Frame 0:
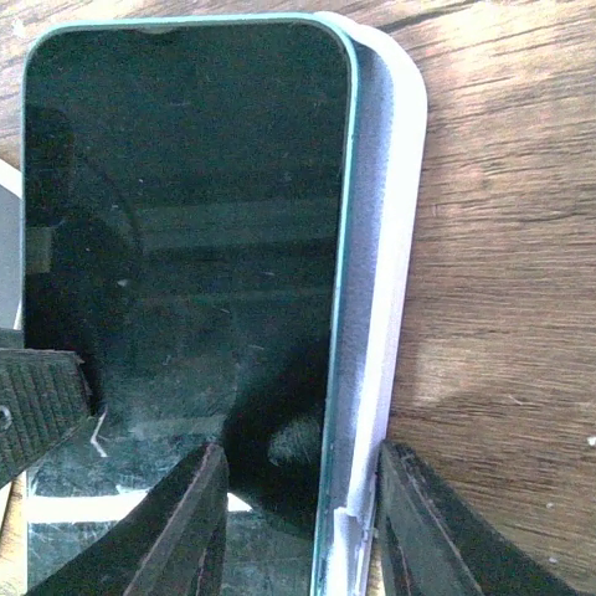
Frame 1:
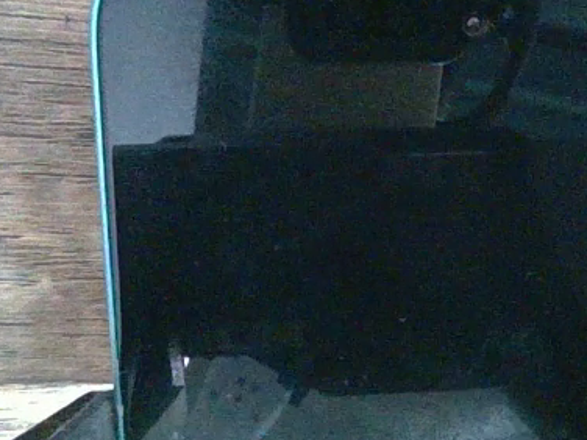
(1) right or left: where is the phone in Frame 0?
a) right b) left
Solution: b)
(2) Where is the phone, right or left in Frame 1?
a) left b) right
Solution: b)
